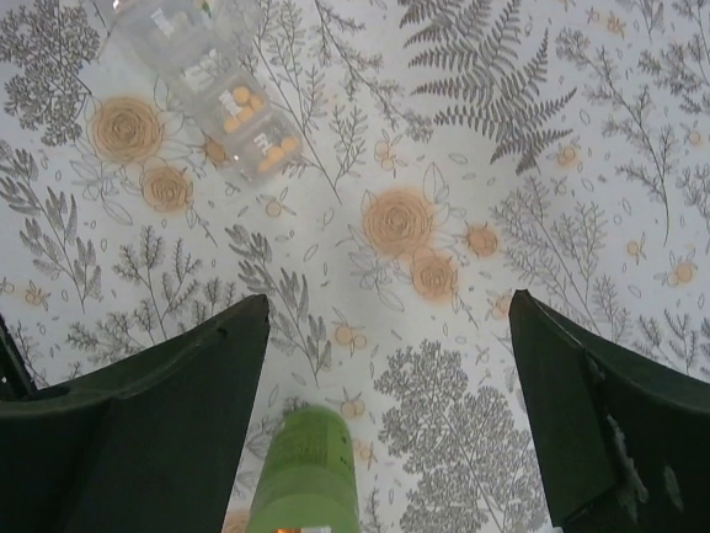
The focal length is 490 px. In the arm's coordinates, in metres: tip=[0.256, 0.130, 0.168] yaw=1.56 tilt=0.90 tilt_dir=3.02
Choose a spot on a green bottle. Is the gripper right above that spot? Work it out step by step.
Green bottle: pixel (308, 495)
Going straight down, the gripper lands at: (358, 279)
Offset right in the image ≈ -0.027 m
Offset up in the image ≈ -0.085 m
Image right, in the arm's axes = (cos(yaw), sin(yaw)) = (cos(1.56), sin(1.56)) = (0.011, 1.000)
Image up, in the arm's axes = (-sin(yaw), cos(yaw)) = (-1.000, 0.011)
Move = offset right × image right + offset up × image up = -0.027 × (0.011, 1.000) + (-0.085) × (-1.000, 0.011) = (0.085, -0.028) m
Target = tip + move = (0.256, 0.130) + (0.085, -0.028) = (0.341, 0.102) m
Length of the move = √(0.085² + (-0.028)²) = 0.089 m
Lined up (within 0.02 m)? 0.089 ≥ 0.02, so no
